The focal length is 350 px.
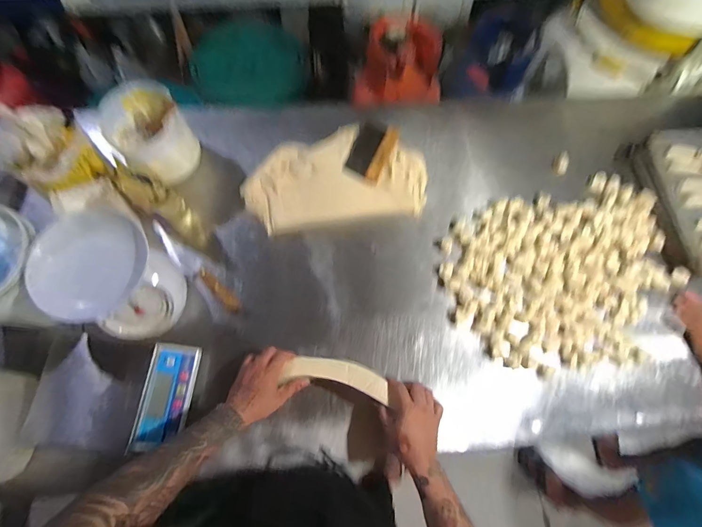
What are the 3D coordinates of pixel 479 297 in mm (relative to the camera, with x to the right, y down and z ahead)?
(283, 75, 776)

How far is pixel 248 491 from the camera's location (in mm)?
461

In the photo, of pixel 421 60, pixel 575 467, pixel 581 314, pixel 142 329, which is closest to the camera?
pixel 142 329

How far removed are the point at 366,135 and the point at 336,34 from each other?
1.066 m

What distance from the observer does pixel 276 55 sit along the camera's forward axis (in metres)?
1.370

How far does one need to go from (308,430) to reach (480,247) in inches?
21.33

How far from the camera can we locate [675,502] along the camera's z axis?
2.864 ft

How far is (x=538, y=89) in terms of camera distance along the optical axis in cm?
131.3

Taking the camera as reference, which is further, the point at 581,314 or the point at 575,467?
the point at 575,467

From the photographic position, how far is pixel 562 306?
2.547ft

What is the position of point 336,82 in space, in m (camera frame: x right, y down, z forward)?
(-0.074, -0.899, 1.754)

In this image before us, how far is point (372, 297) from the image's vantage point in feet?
2.589

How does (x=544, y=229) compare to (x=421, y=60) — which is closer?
(x=544, y=229)

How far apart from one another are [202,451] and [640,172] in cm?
113.0

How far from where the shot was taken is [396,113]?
1.038 m

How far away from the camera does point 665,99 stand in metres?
1.077

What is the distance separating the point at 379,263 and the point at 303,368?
29.3 centimetres

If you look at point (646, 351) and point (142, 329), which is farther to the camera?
point (646, 351)

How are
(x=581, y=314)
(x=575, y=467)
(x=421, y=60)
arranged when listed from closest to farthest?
(x=581, y=314) → (x=421, y=60) → (x=575, y=467)

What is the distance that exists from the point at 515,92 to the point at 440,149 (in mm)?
496

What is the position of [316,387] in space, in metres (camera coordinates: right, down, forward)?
(-0.069, 0.249, 0.713)

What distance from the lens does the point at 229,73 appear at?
1358 millimetres

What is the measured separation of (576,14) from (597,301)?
100.9cm
